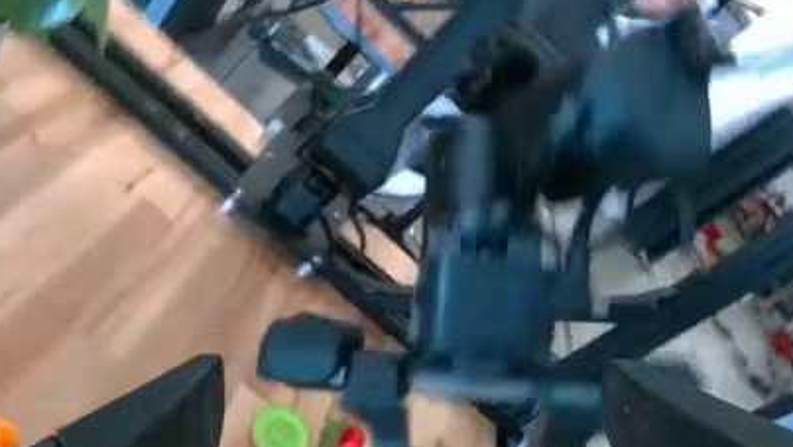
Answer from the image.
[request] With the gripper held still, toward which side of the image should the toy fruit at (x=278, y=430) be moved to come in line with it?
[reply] right
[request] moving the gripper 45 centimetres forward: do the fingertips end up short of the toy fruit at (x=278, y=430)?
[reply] no
